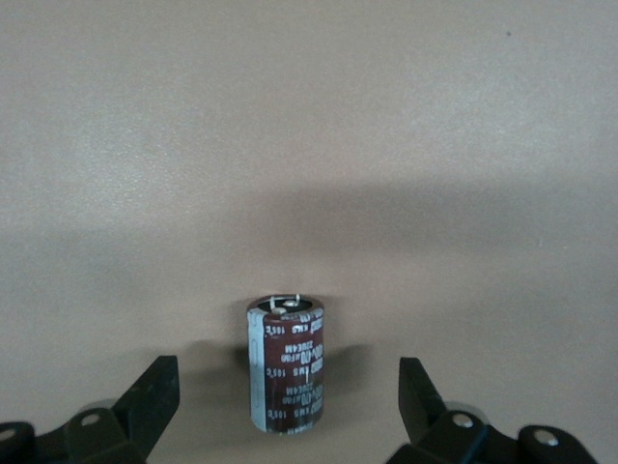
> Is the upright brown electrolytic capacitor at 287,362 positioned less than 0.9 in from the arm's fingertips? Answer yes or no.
No.
